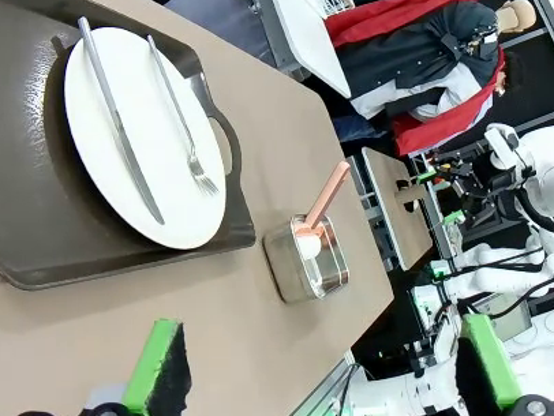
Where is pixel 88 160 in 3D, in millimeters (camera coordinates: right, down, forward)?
(-167, -41, 416)

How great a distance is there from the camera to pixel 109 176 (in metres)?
0.44

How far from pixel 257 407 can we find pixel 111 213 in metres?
0.28

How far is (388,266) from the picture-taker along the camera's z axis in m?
2.12

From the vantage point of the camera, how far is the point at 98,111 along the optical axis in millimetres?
456

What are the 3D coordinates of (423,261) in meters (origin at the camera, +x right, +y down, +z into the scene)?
(0.858, 0.317, 2.817)

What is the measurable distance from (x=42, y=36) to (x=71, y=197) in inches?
6.42

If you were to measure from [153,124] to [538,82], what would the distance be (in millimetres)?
4754

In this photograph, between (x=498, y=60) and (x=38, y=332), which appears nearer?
(x=38, y=332)

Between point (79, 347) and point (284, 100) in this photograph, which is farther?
point (284, 100)

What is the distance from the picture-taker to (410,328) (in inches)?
81.01

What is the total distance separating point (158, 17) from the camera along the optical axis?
658mm

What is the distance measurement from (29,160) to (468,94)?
1.97 metres

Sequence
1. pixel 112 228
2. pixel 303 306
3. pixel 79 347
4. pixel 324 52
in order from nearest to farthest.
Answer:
1. pixel 79 347
2. pixel 112 228
3. pixel 303 306
4. pixel 324 52

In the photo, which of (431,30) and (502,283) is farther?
(502,283)

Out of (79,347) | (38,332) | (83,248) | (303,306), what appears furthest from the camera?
(303,306)

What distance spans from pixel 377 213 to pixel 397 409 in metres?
1.21

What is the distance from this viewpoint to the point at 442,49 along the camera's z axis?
1953 mm

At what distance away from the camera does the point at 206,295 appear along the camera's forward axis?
0.55 metres

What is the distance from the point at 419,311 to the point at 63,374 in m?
1.94

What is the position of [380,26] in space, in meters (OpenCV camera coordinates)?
(0.440, -0.788, 2.022)

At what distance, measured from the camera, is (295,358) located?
67.2 centimetres

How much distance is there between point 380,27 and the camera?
2.03 meters
